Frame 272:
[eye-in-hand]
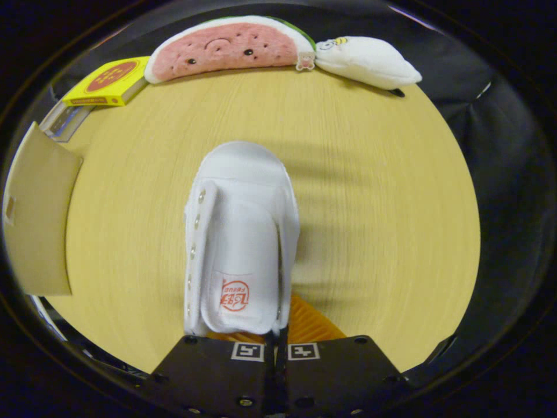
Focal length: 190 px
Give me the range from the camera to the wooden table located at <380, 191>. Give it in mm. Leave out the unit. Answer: 179
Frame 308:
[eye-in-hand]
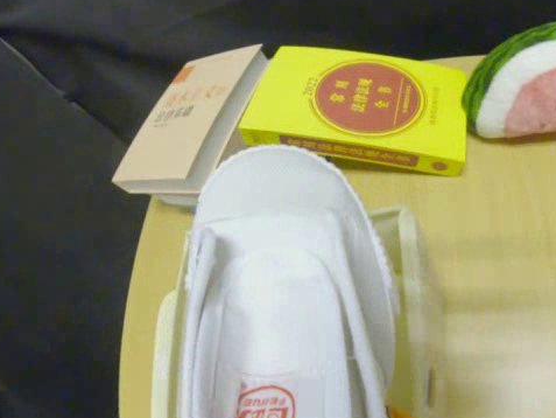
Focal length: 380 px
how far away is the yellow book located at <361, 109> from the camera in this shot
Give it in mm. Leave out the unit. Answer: 422
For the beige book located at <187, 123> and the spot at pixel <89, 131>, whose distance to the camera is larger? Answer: spot at pixel <89, 131>
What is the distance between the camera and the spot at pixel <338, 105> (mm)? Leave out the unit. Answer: 430
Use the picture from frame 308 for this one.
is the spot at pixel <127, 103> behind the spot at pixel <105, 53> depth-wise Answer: yep
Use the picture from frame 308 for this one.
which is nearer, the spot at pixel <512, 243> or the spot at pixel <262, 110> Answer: spot at pixel <512, 243>
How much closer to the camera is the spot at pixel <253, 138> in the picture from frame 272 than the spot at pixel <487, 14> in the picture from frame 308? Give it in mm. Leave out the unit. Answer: 281
